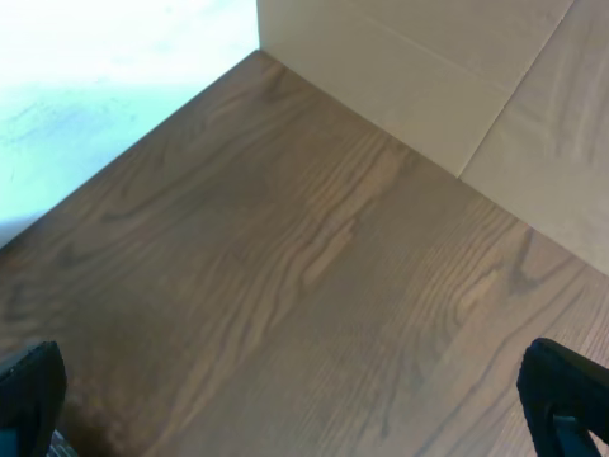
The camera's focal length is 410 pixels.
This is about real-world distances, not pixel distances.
[INFO] d(point (211,300), point (269,50)): 44.4 centimetres.
[INFO] d(point (402,137), point (53,85)): 47.6 centimetres.
[INFO] d(point (362,74), point (458,102)): 15.2 centimetres.
[INFO] point (211,300) camera depth: 53.5 centimetres.
